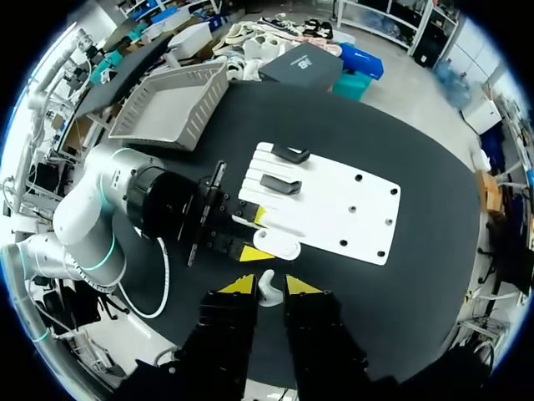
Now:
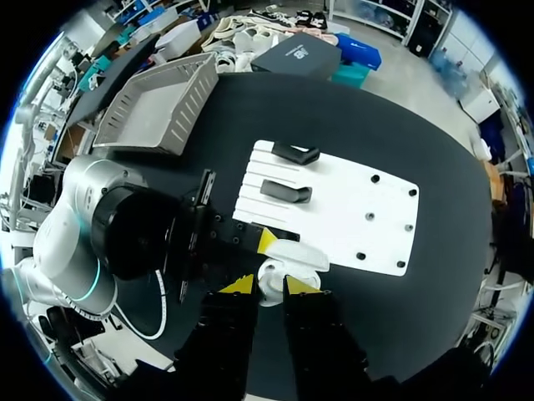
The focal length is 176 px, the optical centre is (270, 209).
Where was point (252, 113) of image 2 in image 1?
[257, 118]
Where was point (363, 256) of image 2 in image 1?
[345, 243]
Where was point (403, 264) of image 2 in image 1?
[383, 254]
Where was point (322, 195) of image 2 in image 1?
[311, 188]
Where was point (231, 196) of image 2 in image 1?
[236, 186]
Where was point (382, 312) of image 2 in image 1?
[364, 297]
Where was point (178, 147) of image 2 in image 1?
[192, 144]
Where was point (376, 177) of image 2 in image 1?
[360, 176]
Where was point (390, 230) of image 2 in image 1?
[371, 222]
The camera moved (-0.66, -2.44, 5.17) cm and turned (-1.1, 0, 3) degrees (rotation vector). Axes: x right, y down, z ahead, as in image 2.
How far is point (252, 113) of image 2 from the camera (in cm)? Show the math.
In image 1: (257, 118)
Lens distortion: too large to triangulate
Estimated depth ≈ 29.2 cm
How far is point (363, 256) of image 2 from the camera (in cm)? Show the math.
In image 1: (345, 243)
Lens distortion: too large to triangulate
Estimated depth ≈ 22.5 cm
